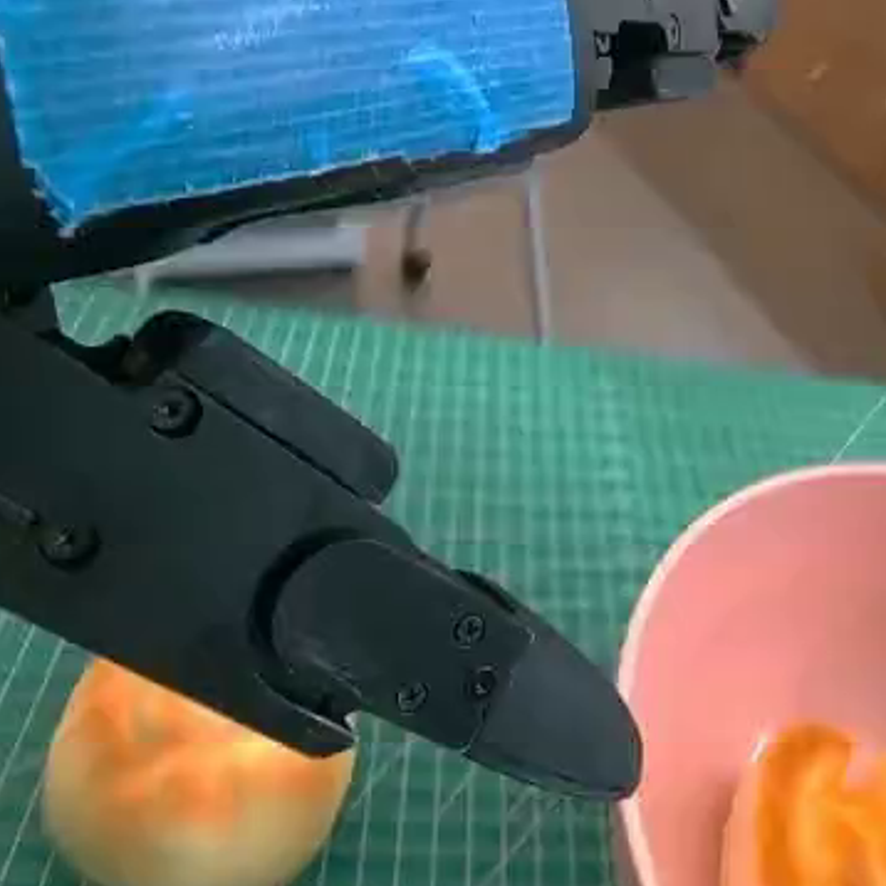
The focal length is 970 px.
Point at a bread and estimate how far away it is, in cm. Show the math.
Location: (174, 803)
Edge pixels: (49, 756), (313, 855)
Size in the image = √((313 − 49)² + (855 − 756)²) = 282 px
Physical size ≈ 6.8 cm
Depth = focal length × physical size / size in the image = 970 × 6.8 / 282 = 23.4 cm
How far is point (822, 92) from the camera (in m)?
2.441
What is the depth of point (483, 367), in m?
0.449
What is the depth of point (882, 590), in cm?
30.8
